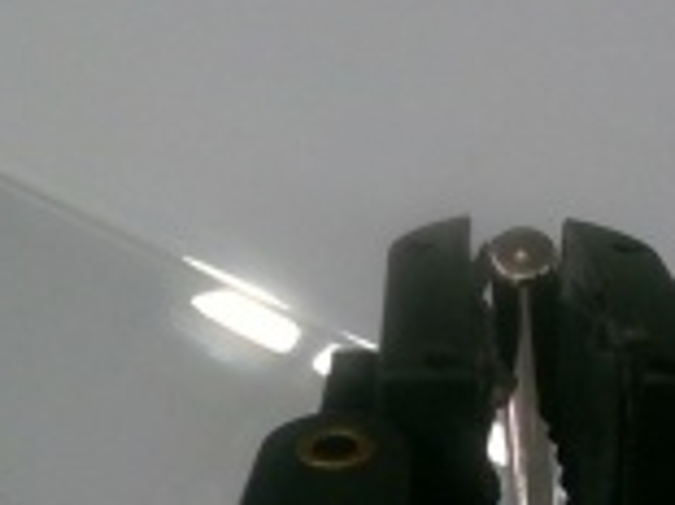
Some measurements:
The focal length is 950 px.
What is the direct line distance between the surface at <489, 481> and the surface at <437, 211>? Roughly 4.1 in.
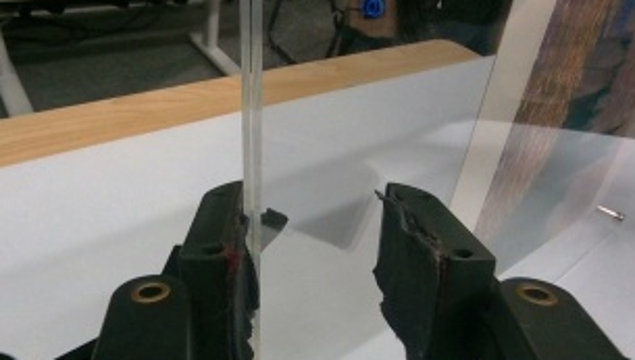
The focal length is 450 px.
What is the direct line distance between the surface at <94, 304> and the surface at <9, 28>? Roughly 78.6 in.
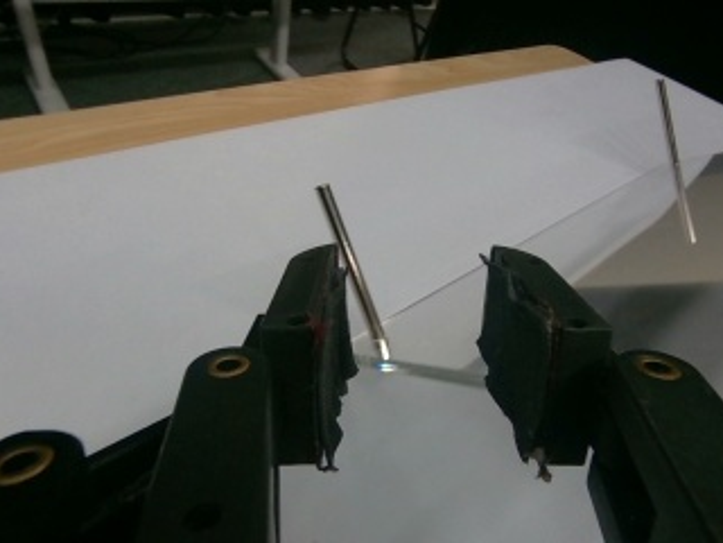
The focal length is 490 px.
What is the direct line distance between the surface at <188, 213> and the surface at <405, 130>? Roughly 6.9 in.
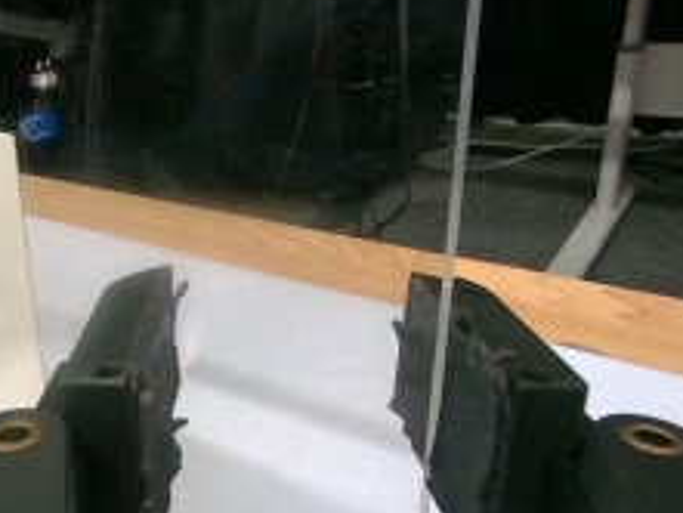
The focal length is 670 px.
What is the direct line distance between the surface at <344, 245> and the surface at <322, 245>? Roughly 0.1 in.
